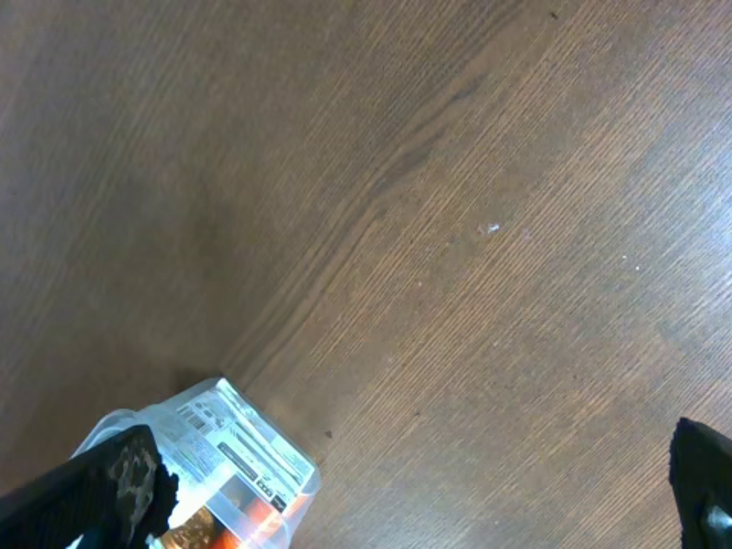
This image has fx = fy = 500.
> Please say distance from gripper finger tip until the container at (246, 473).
about 0.238 meters
